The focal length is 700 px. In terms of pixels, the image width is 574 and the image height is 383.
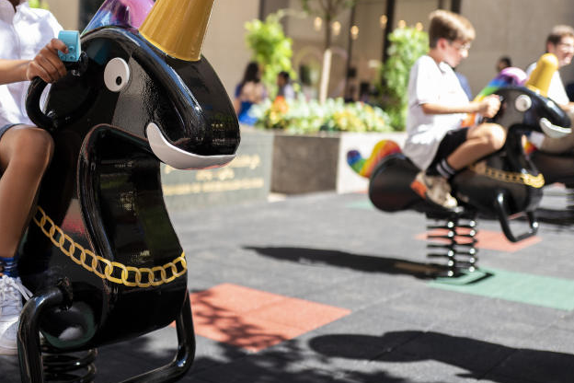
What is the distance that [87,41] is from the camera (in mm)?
2115

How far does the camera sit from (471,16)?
50.5 ft

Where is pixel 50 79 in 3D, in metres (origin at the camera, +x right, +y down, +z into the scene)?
(-0.70, -0.33, 2.02)

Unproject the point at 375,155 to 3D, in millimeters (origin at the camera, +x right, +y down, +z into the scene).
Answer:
(758, -312, 6003)

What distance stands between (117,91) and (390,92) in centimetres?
1292

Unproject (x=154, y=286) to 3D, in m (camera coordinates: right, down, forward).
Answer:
(-0.42, 0.30, 2.19)

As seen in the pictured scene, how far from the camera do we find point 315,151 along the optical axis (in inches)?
426

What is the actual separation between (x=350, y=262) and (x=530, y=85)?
2111 mm

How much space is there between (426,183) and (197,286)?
6.36ft

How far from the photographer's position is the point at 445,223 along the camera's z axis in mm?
5682

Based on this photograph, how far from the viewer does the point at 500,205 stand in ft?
17.1

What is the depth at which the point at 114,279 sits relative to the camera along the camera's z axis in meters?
2.11

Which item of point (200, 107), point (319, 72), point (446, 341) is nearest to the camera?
point (200, 107)

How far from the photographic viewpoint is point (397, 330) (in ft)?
14.3

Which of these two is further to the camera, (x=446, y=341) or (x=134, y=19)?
(x=446, y=341)

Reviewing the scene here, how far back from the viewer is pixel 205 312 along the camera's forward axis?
4552 millimetres

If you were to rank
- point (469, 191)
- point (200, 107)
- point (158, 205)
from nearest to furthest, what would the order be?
1. point (200, 107)
2. point (158, 205)
3. point (469, 191)

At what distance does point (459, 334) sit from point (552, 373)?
682 millimetres

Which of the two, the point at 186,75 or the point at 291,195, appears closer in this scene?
the point at 186,75

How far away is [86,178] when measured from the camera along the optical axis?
7.05ft

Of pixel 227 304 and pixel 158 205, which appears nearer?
pixel 158 205

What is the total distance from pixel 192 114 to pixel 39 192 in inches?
26.8

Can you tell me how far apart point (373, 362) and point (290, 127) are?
779cm
